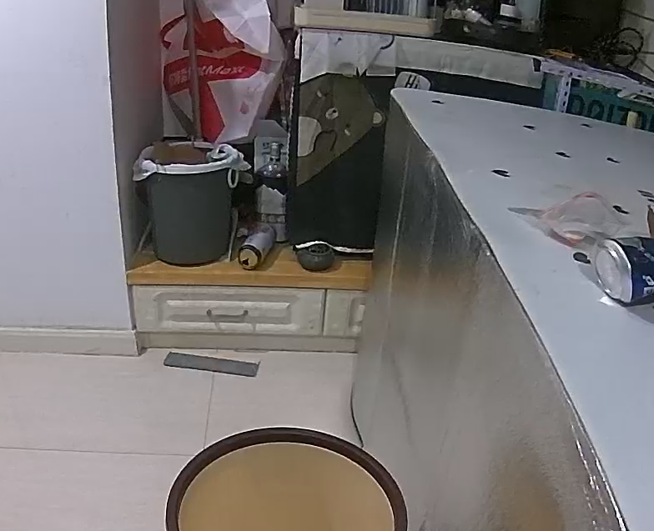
Q: How far does pixel (110,445) sit from pixel (482,298)? Measure in mm.
A: 1004 mm
Q: If I'm looking through this camera, how far away is pixel (392,393)? Measure in mm.
A: 1024 mm
Q: How far does pixel (465,53) lie from the point of view of this shot? Measure in mm.
A: 1376 mm
Q: If I drew a straight line from pixel (1,24) to pixel (591,169), how long would it be? Measure in mm.
A: 1212 mm
